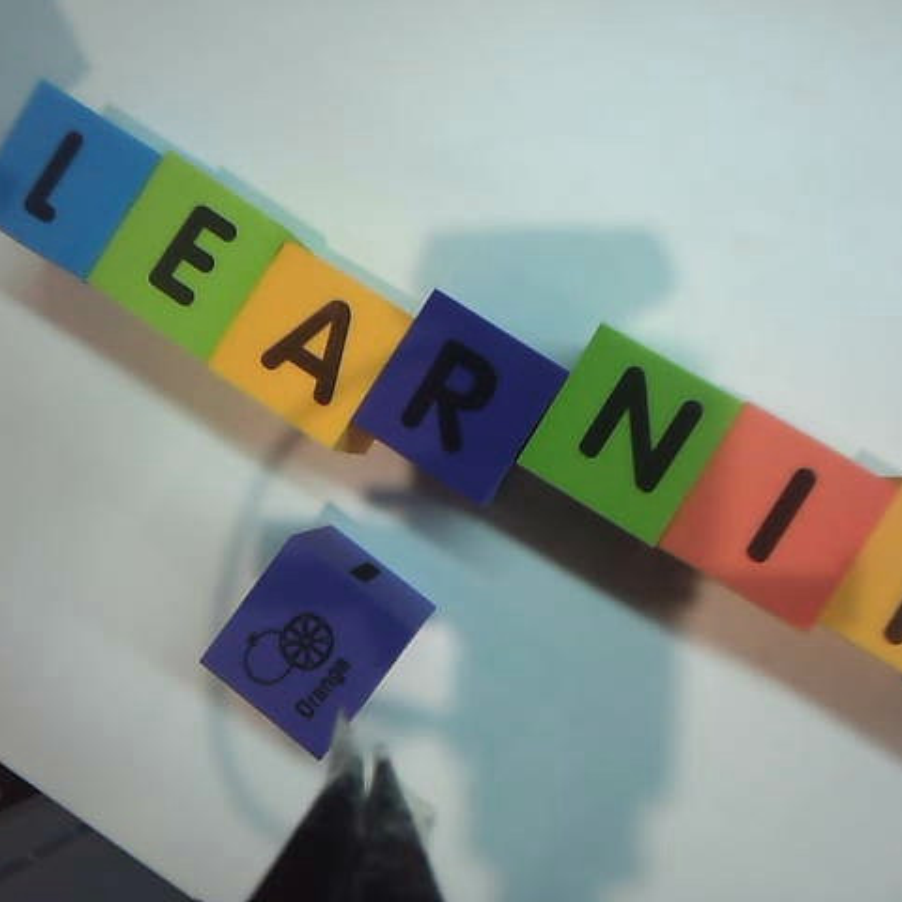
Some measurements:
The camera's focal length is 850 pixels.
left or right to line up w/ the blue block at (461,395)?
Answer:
right
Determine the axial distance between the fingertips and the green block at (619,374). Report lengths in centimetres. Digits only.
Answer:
17.9
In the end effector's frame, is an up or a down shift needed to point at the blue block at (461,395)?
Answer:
down
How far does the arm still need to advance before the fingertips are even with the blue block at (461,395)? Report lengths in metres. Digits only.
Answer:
0.180
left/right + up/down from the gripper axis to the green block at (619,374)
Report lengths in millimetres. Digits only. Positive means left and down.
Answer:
(-60, 38)
